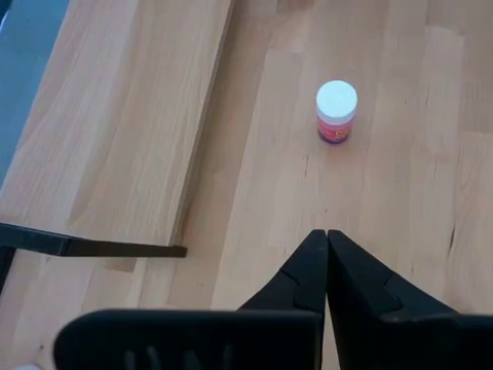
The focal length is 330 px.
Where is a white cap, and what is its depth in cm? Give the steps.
Position in the image: (337, 93)
Edges: (336, 80), (336, 124)
Size in pixels = 124 - 80 = 44 px
True size ≈ 4.2 cm
Depth = focal length * true size / size in pixels = 330 * 4.2 / 44 = 31.5 cm
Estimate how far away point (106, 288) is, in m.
0.368
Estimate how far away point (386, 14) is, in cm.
41.9
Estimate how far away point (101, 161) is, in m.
0.351
